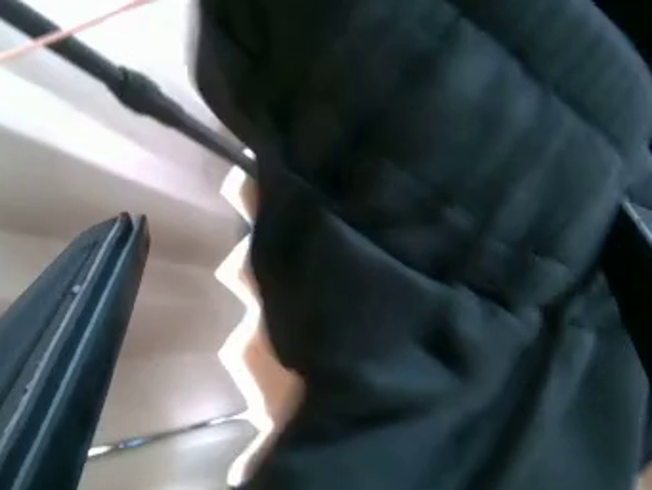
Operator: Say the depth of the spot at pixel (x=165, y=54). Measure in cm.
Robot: about 110.5 centimetres
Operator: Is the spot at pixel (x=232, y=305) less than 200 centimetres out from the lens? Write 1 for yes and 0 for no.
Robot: 1
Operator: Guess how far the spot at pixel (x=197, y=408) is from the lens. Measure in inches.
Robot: about 46.1 inches
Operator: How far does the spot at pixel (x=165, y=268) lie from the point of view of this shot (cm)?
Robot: about 114.3 centimetres
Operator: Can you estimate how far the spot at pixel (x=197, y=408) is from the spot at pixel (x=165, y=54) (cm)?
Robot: about 65.1 centimetres
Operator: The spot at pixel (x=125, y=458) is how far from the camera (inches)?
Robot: about 36.6 inches
